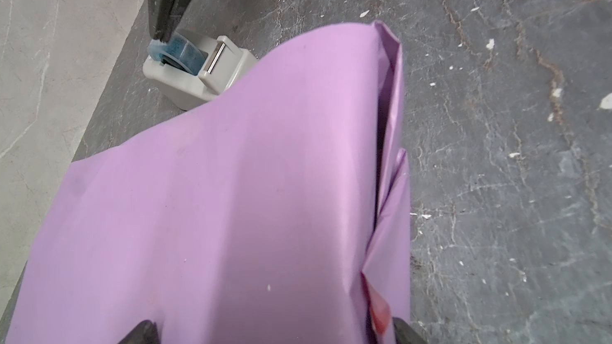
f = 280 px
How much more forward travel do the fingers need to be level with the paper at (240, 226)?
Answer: 0.013 metres in the pointing direction.
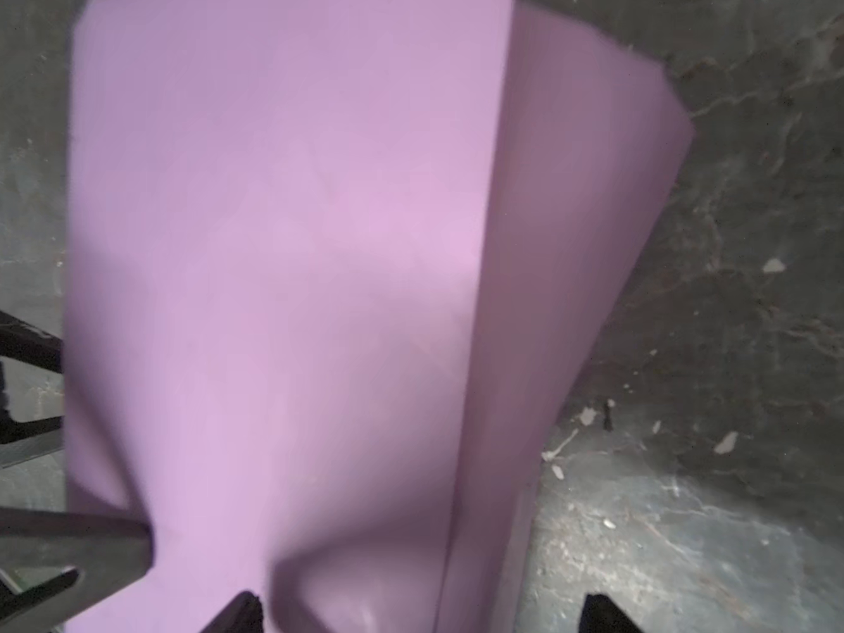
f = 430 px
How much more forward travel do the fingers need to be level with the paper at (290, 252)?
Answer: 0.009 metres in the pointing direction.
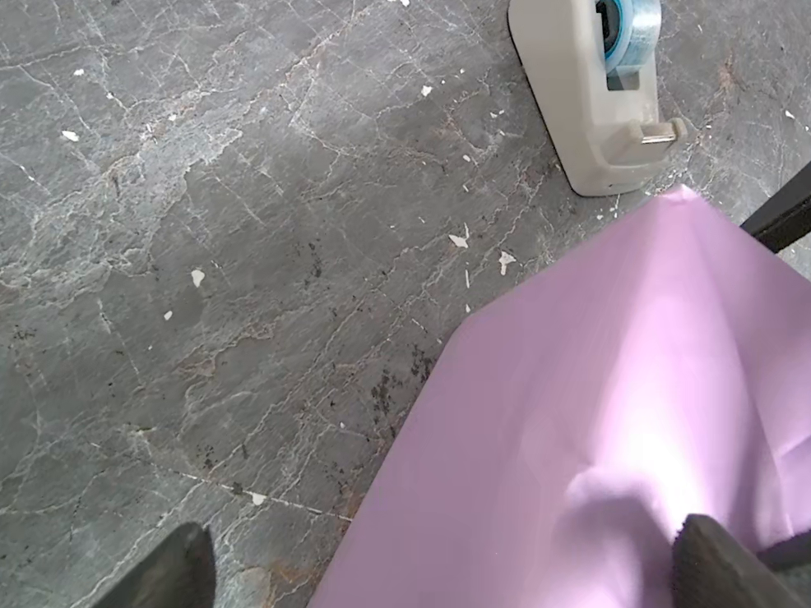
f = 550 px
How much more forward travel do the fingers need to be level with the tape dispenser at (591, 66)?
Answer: 0.218 metres in the pointing direction.
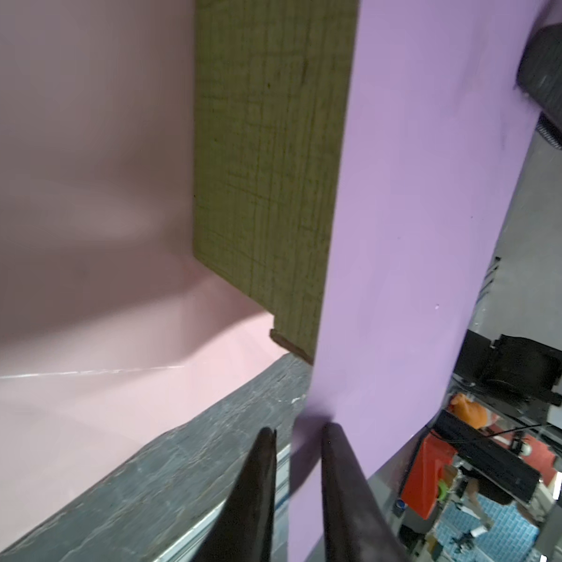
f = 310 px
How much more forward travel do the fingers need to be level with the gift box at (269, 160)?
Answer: 0.018 metres in the pointing direction.
